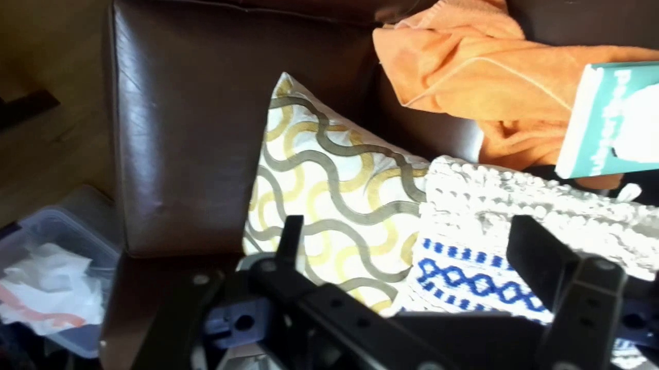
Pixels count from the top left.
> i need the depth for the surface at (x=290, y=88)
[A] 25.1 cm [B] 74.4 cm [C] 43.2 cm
[B] 74.4 cm
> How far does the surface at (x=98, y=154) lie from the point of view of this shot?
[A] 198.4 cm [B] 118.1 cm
[B] 118.1 cm
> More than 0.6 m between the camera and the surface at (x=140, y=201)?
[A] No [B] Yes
[B] Yes
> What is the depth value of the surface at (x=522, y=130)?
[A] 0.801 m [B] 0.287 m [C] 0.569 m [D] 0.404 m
[C] 0.569 m
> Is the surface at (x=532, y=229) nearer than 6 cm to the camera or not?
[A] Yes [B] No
[B] No
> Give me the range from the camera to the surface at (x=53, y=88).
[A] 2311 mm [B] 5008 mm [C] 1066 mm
[C] 1066 mm
